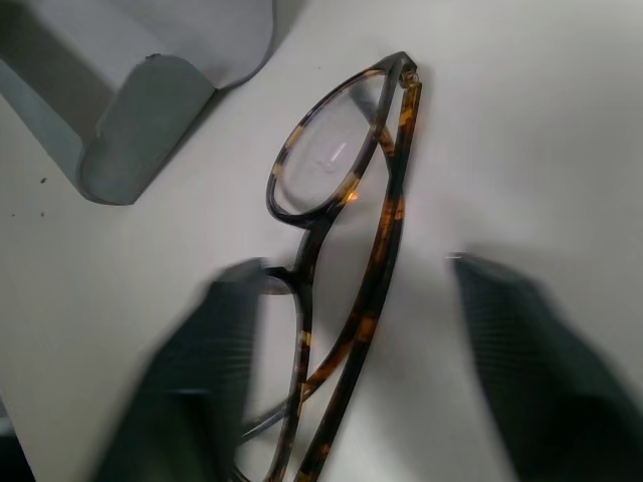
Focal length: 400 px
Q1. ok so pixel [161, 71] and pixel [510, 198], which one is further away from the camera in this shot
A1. pixel [161, 71]

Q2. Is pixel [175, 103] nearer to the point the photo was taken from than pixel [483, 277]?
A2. no

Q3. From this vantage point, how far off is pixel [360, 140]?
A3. 13 cm

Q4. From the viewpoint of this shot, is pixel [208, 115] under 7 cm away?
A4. no

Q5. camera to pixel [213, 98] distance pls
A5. 16 cm

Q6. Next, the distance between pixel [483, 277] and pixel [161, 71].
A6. 12 cm

